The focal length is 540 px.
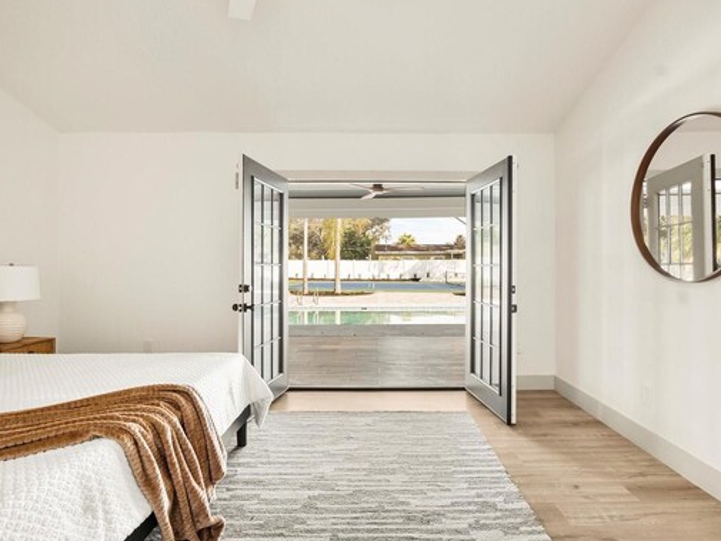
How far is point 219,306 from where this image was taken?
15.9ft

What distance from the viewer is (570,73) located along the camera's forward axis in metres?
4.01

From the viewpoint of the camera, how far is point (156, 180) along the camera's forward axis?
488cm

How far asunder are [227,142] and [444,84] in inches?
78.0

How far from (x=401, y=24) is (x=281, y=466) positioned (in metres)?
2.88

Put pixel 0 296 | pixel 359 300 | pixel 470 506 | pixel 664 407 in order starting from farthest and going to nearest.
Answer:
pixel 359 300 → pixel 0 296 → pixel 664 407 → pixel 470 506

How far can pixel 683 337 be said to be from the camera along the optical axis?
2876mm

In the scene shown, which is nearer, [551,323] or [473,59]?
[473,59]

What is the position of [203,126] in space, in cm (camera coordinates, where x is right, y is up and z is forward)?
(-136, 126, 478)

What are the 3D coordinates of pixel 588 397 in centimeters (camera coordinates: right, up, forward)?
(172, -96, 404)

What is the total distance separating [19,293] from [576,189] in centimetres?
420

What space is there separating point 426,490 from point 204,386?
117 cm

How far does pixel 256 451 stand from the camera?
10.6 feet

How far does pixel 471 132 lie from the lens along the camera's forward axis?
4783 millimetres

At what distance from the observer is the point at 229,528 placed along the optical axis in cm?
226

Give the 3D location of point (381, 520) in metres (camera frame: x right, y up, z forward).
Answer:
(0.09, -1.07, 2.33)

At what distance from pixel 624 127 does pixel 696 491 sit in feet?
7.31

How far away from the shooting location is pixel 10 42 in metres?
3.75

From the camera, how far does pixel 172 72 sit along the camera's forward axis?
4.10 meters

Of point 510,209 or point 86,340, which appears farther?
point 86,340

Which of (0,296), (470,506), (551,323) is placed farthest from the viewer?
(551,323)

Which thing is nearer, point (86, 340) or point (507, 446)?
point (507, 446)

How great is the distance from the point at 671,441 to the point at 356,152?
3269 mm
